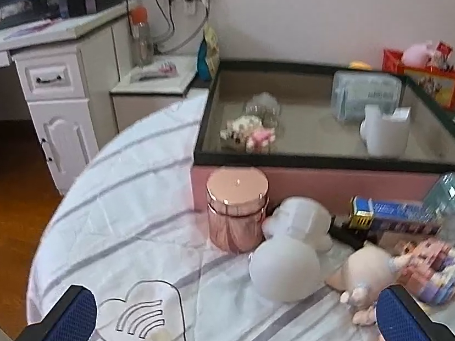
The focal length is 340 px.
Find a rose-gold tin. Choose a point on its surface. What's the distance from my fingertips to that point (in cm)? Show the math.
Where the fingertips would meet: pixel (232, 278), depth: about 13.1 cm
Rose-gold tin: pixel (236, 191), depth: about 23.8 cm
Ahead = object depth - fingertip depth = 23.8 - 13.1 = 10.7 cm
Right of the fingertips: about 0.3 cm
Down from the fingertips: about -3.4 cm
Total distance = sqrt(ahead^2 + right^2 + down^2) = sqrt(10.7^2 + 0.3^2 + (-3.4)^2) = 11.2 cm
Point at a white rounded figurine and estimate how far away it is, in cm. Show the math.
Pixel: (285, 266)
Edge pixels: (251, 280), (318, 258)
Size in pixels = sqrt((318 - 251)^2 + (280 - 258)^2) = 71 px
Real size: about 4.6 cm
Distance from the camera = focal length * real size / size in pixels = 340 * 4.6 / 71 = 22.0 cm
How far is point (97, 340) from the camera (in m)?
0.192
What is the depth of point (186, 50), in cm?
143.4
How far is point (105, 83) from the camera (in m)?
1.171
